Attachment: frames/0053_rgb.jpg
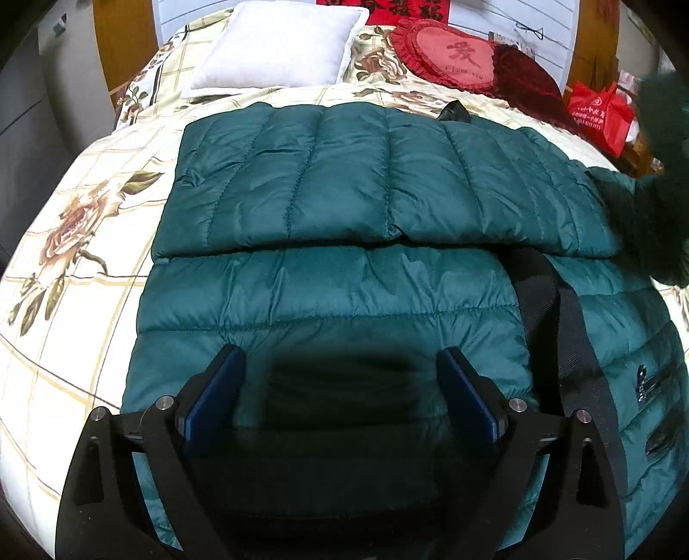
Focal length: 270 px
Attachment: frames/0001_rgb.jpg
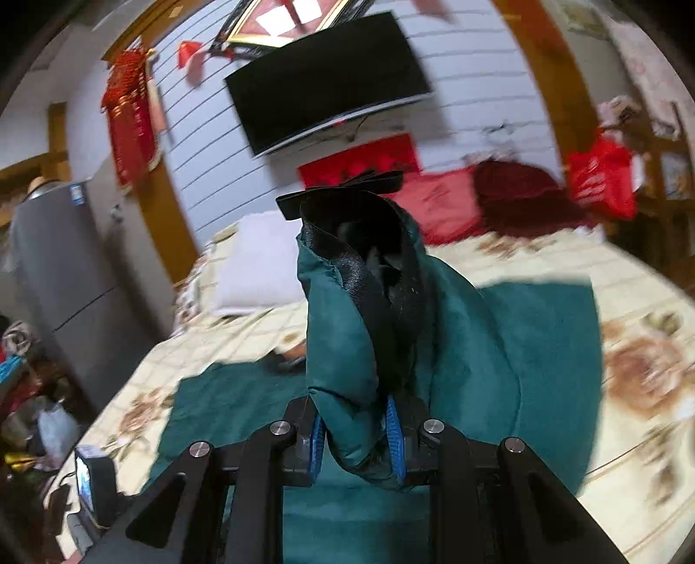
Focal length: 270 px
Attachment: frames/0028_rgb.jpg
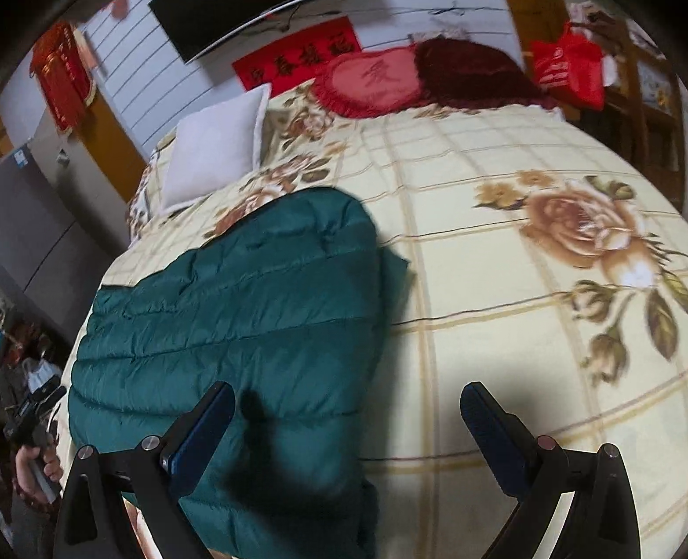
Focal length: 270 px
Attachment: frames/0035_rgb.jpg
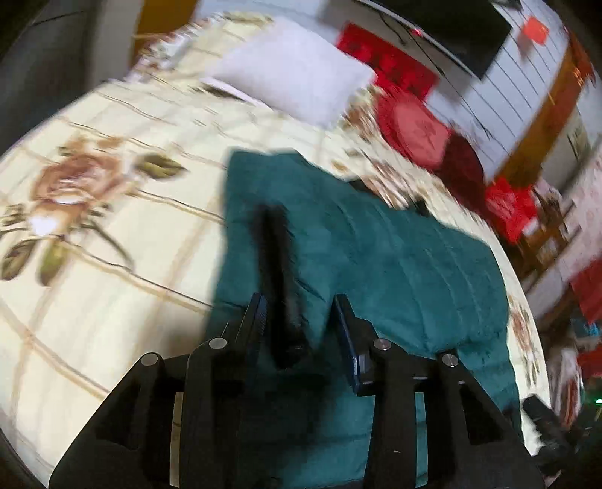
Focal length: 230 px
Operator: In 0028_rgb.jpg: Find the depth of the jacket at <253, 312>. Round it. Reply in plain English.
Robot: 15 centimetres.
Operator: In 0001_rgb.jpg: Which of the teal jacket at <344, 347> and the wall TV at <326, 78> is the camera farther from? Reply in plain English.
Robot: Probably the wall TV.
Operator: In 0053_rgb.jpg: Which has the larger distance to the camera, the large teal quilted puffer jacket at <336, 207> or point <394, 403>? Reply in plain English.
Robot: The large teal quilted puffer jacket at <336, 207> is farther.
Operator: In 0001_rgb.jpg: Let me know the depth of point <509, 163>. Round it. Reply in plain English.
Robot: Its depth is about 82 centimetres.
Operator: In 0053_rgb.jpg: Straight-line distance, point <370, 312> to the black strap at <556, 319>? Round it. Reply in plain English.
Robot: roughly 10 centimetres
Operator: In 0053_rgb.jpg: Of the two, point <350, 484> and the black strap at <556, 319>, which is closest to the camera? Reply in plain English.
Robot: It's point <350, 484>.
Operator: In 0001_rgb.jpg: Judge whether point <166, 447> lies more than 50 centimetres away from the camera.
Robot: No.
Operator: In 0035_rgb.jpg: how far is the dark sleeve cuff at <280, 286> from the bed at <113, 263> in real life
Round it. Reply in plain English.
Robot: Best guess: 15 centimetres.
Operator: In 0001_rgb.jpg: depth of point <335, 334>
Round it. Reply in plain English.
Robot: It's roughly 9 centimetres from the lens.
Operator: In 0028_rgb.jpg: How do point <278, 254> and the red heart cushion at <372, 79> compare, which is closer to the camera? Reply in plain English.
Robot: Point <278, 254> is closest.
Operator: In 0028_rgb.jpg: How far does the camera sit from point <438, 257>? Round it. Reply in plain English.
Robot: It's 23 centimetres away.
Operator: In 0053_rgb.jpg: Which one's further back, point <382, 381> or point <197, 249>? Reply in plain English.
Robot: Point <197, 249>, by depth.
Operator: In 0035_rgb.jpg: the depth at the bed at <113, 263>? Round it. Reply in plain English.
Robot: Its depth is about 16 centimetres.
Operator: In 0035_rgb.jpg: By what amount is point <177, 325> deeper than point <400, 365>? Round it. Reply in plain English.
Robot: Roughly 9 centimetres.
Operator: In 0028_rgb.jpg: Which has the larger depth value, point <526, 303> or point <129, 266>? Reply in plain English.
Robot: That's point <129, 266>.
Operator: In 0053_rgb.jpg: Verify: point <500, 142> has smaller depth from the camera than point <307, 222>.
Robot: No.
